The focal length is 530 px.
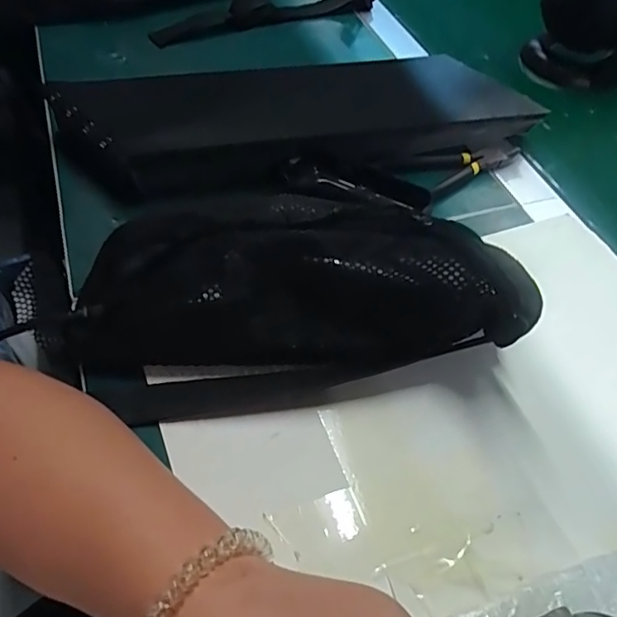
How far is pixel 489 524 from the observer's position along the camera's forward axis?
0.276 m

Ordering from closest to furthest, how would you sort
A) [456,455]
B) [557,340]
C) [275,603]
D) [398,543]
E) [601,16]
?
[275,603] < [398,543] < [456,455] < [557,340] < [601,16]

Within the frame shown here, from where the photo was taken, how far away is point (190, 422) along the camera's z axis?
29.8 cm

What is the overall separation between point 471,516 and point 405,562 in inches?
1.74

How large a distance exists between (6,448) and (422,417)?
21.3cm

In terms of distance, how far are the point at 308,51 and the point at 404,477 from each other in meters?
0.504

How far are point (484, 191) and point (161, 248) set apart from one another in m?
0.274

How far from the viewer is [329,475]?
0.285 meters

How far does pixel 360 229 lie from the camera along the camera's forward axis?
305mm

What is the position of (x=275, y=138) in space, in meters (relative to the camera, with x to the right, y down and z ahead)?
(-0.025, -0.127, 0.393)

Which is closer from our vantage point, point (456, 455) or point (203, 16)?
point (456, 455)

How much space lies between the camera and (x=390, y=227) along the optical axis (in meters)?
0.308

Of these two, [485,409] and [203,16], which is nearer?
[485,409]

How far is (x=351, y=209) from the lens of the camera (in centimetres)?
31.1

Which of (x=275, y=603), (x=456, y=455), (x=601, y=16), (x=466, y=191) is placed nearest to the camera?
(x=275, y=603)

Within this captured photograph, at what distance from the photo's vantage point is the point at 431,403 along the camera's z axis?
0.313 meters

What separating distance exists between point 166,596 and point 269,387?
0.145 m

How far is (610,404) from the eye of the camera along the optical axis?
32.6cm

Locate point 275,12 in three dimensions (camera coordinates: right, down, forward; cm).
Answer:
(-3.7, -32.3, 57.6)

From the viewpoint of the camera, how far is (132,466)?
233 mm

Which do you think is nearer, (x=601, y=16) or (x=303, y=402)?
(x=303, y=402)

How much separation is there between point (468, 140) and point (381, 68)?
0.332 ft

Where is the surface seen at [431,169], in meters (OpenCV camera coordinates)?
(0.103, -0.116, 0.442)
